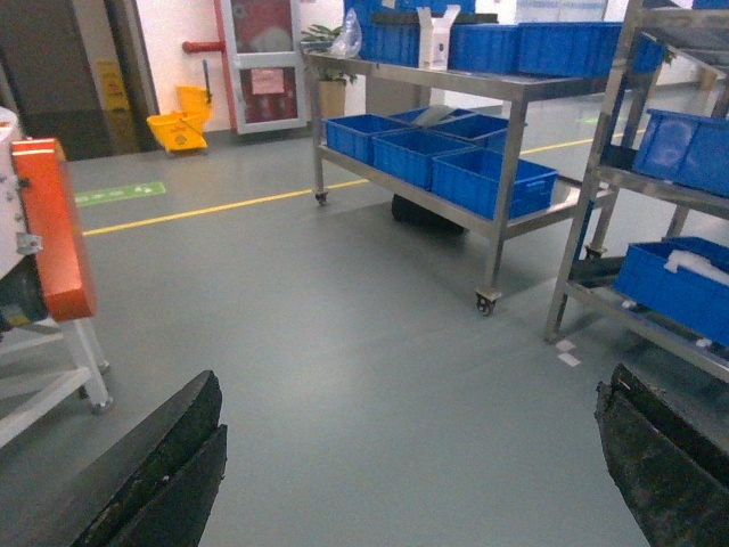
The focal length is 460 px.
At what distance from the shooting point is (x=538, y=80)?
1589 millimetres

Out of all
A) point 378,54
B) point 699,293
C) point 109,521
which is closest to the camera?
point 109,521

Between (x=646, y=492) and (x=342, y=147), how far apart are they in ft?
8.608

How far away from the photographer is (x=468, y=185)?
183.4 centimetres

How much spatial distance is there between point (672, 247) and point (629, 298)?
27.7cm

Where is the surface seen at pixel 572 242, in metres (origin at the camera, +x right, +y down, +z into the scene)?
(0.658, -0.139, 1.525)

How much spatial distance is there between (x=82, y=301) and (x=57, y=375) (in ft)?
1.242

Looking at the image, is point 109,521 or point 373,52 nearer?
point 109,521

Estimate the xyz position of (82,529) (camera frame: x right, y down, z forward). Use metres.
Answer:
(-0.039, 0.033, 0.061)

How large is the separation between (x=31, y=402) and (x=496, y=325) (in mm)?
1536

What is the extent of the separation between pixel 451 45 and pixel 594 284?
1184 millimetres

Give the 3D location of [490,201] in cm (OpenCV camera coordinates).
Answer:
(44.5, -31.8, 176.4)

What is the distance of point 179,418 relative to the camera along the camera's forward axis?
0.083 m

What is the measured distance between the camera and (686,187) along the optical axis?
1259 mm

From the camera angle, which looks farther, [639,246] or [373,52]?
[373,52]

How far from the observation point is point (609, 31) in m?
1.555

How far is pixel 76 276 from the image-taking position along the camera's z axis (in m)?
1.071

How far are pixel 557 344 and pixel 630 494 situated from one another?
5.840ft

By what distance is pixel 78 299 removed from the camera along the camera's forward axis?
1.072 metres

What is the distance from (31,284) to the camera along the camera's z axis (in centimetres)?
104.1

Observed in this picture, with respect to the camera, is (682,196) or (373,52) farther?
(373,52)

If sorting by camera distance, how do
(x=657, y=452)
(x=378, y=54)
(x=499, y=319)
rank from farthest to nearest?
(x=378, y=54)
(x=499, y=319)
(x=657, y=452)

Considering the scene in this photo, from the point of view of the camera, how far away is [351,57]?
91.08 inches
